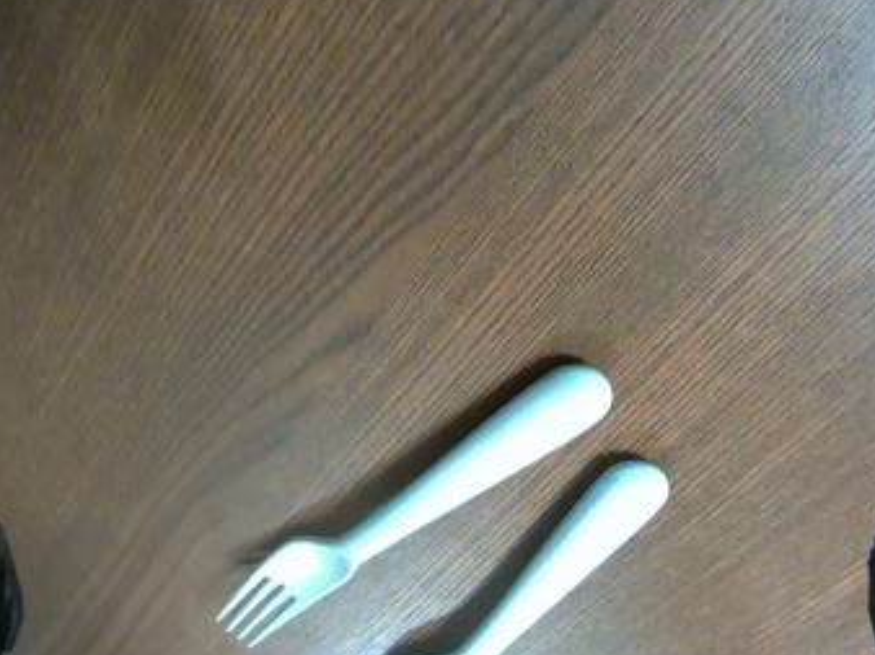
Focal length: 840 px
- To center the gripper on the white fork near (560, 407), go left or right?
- Right.
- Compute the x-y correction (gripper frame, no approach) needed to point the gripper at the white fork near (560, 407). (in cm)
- Right 4.0 cm; down 7.0 cm.
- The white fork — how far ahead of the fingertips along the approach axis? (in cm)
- 13.4 cm.
